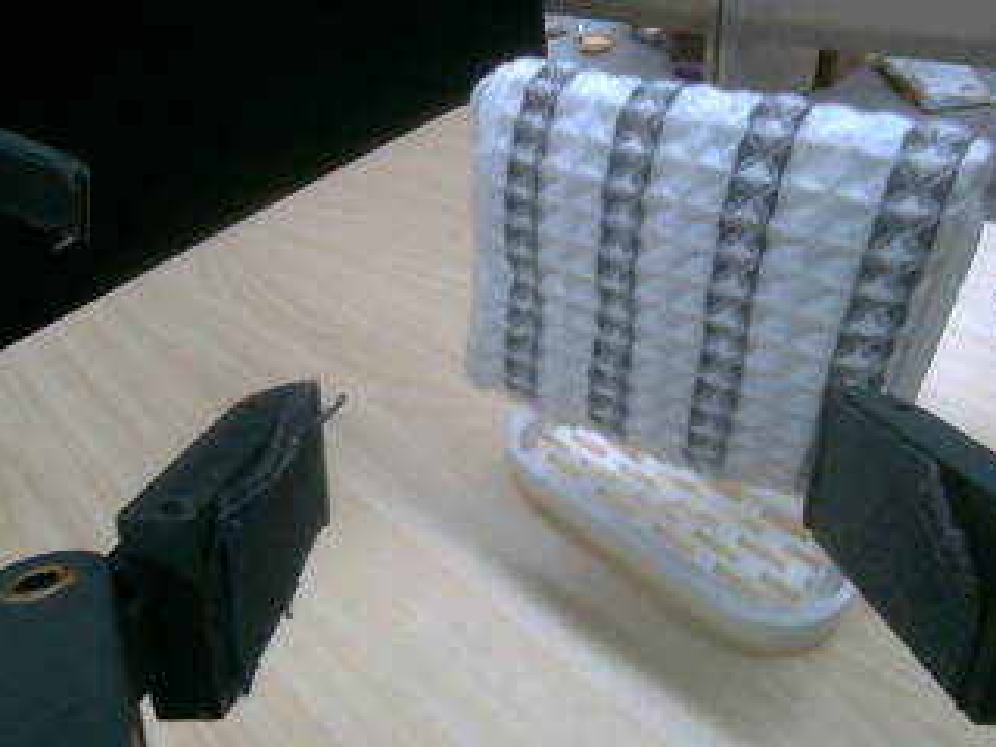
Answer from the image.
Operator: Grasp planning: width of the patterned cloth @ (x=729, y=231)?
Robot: 14.1 centimeters.
